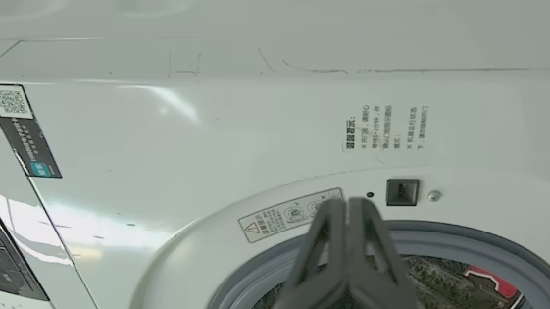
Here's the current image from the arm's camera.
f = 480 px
From where the camera sits, does the surface at column 439, row 241 lie nearer than the surface at column 439, row 165?
Answer: Nope.
Is the surface at column 84, row 121 out past 60 cm from the camera?
Answer: Nope.
What is the distance between the camera and the surface at column 522, row 4?
Answer: 33.0 cm.
Determine the distance from the surface at column 522, row 4 to the surface at column 439, row 241.
Answer: 18.1 cm.
How far away from the viewer does the surface at column 319, row 40 sit?
Answer: 29.8 cm.
Report the depth value at the surface at column 510, row 119.
Answer: 26.3 cm.
Depth to the surface at column 121, row 186, please.
Answer: 32.7 cm.
